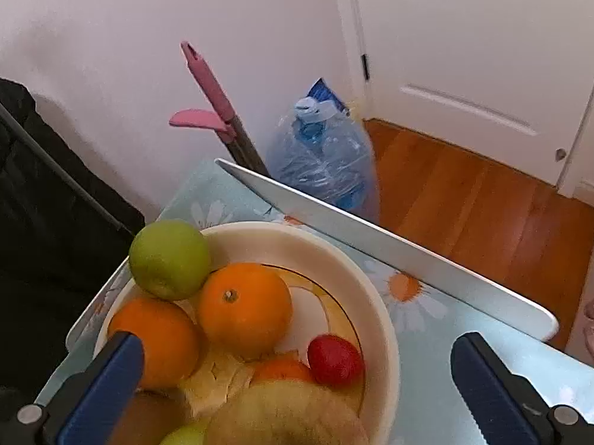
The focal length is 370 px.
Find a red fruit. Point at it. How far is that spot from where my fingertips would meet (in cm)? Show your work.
Where the fingertips would meet: pixel (297, 332), depth ~ 12.9 cm
Red fruit: pixel (335, 360), depth ~ 18.7 cm
Ahead = object depth - fingertip depth = 18.7 - 12.9 = 5.8 cm
Right of the fingertips ~ 2.1 cm
Down from the fingertips ~ 3.2 cm
Total distance = sqrt(ahead**2 + right**2 + down**2) = sqrt(5.8**2 + 2.1**2 + 3.2**2) = 6.9 cm
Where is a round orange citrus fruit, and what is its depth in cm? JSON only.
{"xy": [245, 309], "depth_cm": 19.9}
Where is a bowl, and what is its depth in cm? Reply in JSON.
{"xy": [315, 268], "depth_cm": 23.4}
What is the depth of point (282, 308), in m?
0.208
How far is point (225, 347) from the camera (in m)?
0.208
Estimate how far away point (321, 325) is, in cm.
22.7
